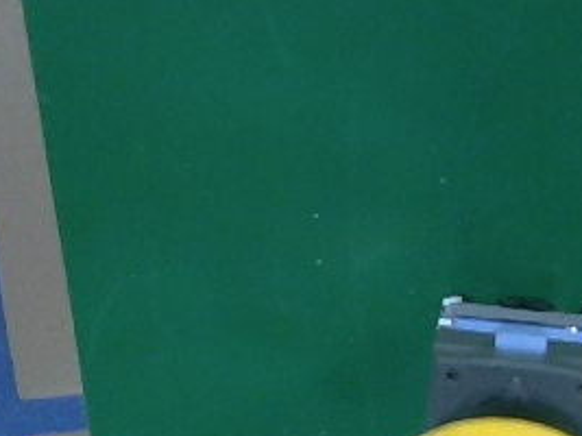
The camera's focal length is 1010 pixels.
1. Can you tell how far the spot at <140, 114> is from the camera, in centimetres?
approximately 18.9 centimetres
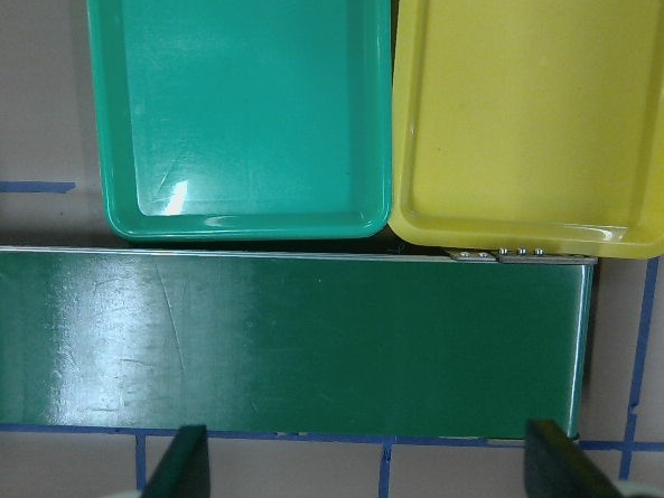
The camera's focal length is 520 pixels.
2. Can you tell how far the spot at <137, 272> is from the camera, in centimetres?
approximately 41.9 centimetres
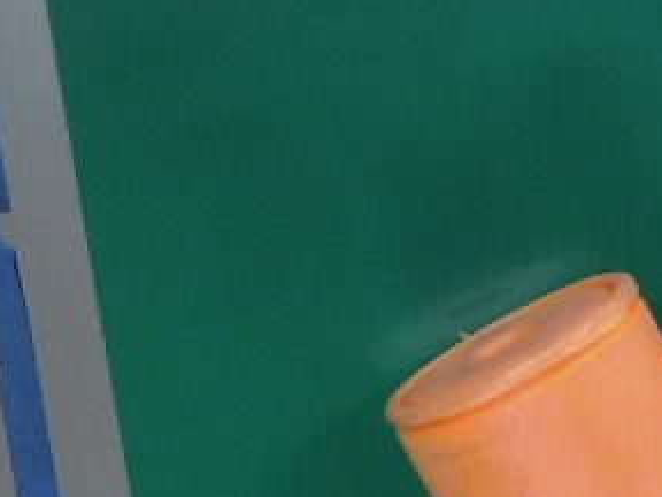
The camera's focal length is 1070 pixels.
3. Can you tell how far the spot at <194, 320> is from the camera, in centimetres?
approximately 19.2 centimetres
